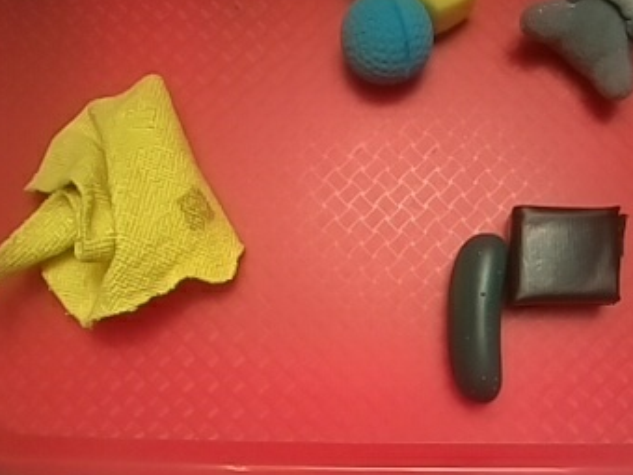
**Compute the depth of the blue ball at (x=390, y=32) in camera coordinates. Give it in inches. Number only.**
10.3

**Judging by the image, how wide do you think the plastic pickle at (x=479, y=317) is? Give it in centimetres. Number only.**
2.2

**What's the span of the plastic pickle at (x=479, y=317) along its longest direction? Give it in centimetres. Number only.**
6.9

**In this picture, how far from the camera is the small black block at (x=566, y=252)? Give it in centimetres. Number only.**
25.5

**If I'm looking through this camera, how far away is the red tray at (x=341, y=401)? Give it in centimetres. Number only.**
27.9

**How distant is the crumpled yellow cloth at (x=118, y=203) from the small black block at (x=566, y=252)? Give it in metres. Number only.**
0.184

